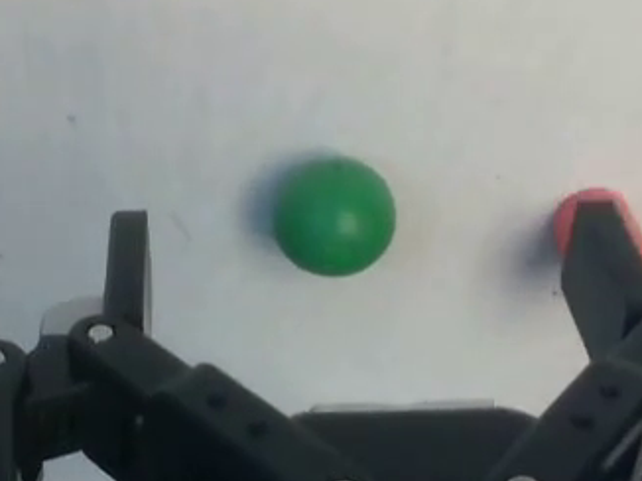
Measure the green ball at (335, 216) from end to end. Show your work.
Physical span ≈ 4.2 cm
Edge pixels: (274, 216), (394, 216)
Span in pixels = 394 − 274 = 120 px
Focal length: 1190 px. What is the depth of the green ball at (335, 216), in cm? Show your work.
Depth = focal length × physical span ÷ span in pixels = 1190 × 4.2 ÷ 120 = 41.6 cm
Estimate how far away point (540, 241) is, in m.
0.462
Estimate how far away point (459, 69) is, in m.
0.423
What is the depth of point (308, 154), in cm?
44.2
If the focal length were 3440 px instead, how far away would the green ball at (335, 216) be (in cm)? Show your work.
Depth = focal length × physical span ÷ span in pixels = 3440 × 4.2 ÷ 120 = 120.4 cm
